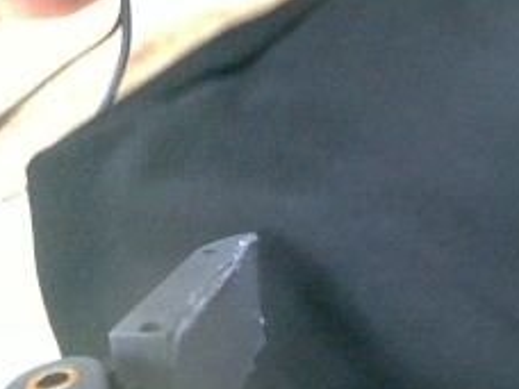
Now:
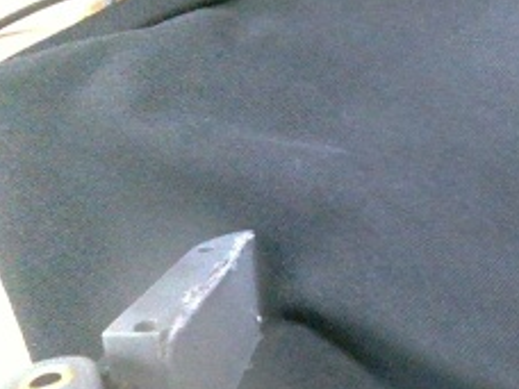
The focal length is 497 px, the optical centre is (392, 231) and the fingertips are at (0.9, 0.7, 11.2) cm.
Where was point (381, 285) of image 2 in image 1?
[375, 298]
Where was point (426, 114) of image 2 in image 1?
[409, 160]
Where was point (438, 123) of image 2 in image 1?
[419, 168]
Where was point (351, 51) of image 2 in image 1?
[342, 108]
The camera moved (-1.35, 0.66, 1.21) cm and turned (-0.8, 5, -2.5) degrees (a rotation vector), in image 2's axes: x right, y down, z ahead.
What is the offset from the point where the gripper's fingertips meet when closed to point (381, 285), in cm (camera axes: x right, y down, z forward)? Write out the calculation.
Same point in image 1: (375, 298)
Lens distortion: small
Corrected for the turn = (375, 298) rotated by (0.8, -5, 2.5) degrees = (329, 290)
Shift in x = 329 − 381 = -52 px
Pixels from centre = 329 − 392 = -63 px
Depth = (focal length × move right − pixels from centre × move ahead) ÷ shift = (497 × (-1.35) − (-63) × 1.21) ÷ (-52) = (-670.95 − (-76.23)) ÷ (-52) = -594.72 ÷ (-52) = 11.4 cm
Right of the camera = (x − centre x) × depth ÷ focal length = (381 − 392) × 11.4 ÷ 497 = -0.3 cm
Down from the camera = (y − centre y) × depth ÷ focal length = (285 − 231) × 11.4 ÷ 497 = 1.2 cm
Offset = (right, down, depth) − fingertips = (-0.3, 1.2, 11.4) − (0.9, 0.7, 11.2) = (-1.2, 0.5, 0.2) cm
Between the fingers? yes
